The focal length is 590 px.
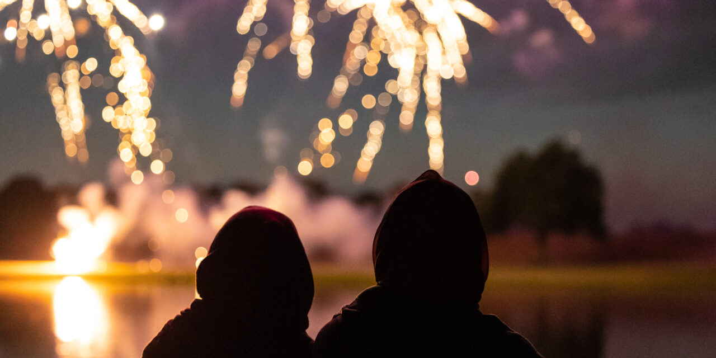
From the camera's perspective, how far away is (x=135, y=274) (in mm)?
42375

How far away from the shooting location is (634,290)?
31422 mm

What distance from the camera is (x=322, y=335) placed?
2709 mm

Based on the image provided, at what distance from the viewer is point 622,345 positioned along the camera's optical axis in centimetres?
1220

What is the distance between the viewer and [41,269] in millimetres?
43281

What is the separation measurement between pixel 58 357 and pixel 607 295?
960 inches

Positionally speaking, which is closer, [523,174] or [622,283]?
[622,283]

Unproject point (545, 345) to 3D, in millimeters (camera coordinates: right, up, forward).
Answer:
(3569, -3175, 11312)

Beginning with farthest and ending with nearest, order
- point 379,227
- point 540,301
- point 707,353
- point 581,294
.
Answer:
point 581,294 > point 540,301 > point 707,353 > point 379,227

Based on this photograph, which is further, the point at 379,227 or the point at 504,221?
the point at 504,221

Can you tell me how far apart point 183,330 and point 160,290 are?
26.5 m

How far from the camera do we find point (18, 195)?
150ft

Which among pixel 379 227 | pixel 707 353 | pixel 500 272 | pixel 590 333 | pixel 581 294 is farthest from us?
pixel 500 272

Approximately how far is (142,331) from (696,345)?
466 inches

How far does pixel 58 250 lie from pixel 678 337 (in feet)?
149

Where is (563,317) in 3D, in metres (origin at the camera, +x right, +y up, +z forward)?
(5.82, -3.93, 16.89)

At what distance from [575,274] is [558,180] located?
6388 millimetres

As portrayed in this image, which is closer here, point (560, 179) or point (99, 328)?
point (99, 328)

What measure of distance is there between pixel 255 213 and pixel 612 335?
1244 cm

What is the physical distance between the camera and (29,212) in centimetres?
4512

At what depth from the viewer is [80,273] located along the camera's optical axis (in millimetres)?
43750

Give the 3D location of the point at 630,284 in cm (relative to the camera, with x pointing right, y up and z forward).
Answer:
(1603, -621, 3503)

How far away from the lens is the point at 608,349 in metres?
11.4
